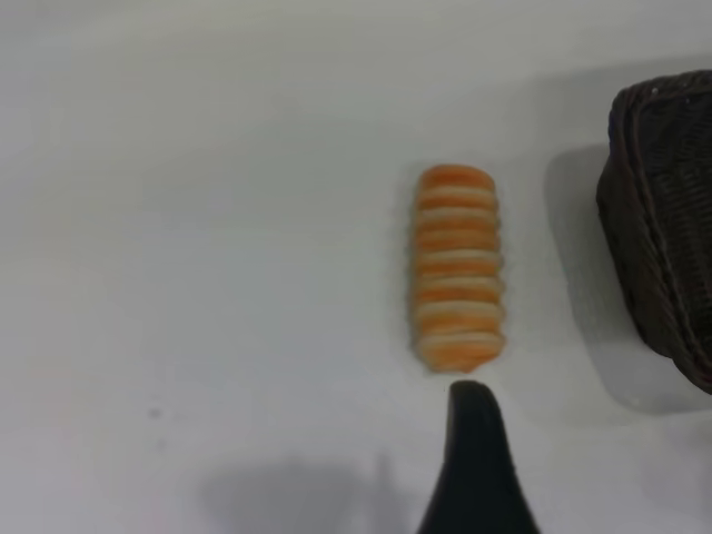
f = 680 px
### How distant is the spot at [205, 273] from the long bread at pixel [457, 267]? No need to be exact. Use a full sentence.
The distance of the long bread at pixel [457, 267] from the spot at [205, 273] is about 7 inches.

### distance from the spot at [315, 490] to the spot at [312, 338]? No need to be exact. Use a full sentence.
The segment joining the spot at [315, 490] and the spot at [312, 338] has a length of 4 inches.

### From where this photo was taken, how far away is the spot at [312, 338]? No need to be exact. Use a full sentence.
Looking through the camera, the spot at [312, 338] is about 19 inches away.

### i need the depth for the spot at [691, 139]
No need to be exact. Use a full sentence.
The spot at [691, 139] sits 19 inches from the camera.

